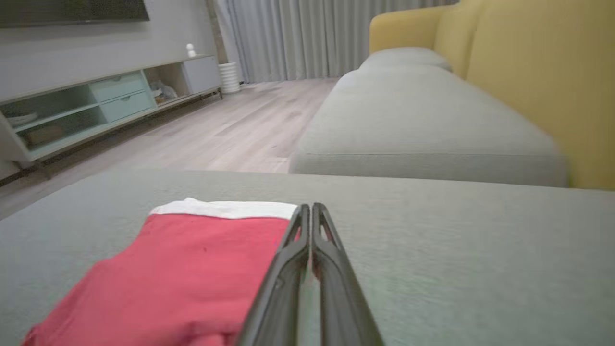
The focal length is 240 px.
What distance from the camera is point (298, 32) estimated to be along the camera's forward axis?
10.522 feet

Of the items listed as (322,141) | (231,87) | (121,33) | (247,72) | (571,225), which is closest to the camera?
(571,225)

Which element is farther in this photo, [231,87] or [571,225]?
[231,87]

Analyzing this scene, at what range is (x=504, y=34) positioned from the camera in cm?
78.5

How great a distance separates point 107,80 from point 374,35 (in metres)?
2.38

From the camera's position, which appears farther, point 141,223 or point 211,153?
point 211,153

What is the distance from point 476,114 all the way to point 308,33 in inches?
130.86

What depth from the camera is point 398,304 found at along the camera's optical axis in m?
0.16

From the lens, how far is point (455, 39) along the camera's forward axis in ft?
4.61

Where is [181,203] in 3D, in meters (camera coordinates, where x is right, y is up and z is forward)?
(-0.125, -0.012, 0.233)

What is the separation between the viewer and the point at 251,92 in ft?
9.88

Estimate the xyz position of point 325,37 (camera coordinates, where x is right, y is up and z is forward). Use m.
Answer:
(0.228, 2.089, 3.152)

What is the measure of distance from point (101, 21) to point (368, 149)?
253.9 centimetres

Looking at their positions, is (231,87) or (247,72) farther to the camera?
(247,72)

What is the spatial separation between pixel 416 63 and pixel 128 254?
5.511 ft

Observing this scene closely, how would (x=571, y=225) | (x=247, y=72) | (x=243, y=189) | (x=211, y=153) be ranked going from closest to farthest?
(x=571, y=225), (x=243, y=189), (x=211, y=153), (x=247, y=72)

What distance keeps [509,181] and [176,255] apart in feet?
1.76

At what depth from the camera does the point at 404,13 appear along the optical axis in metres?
2.18

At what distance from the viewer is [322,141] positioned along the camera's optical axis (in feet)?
1.76

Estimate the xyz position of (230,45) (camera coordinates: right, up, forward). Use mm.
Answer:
(-1073, 2041, 3243)

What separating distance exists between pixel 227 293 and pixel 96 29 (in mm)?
2735

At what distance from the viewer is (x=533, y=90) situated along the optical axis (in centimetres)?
58.7

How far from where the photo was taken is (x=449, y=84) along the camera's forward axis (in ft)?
2.54
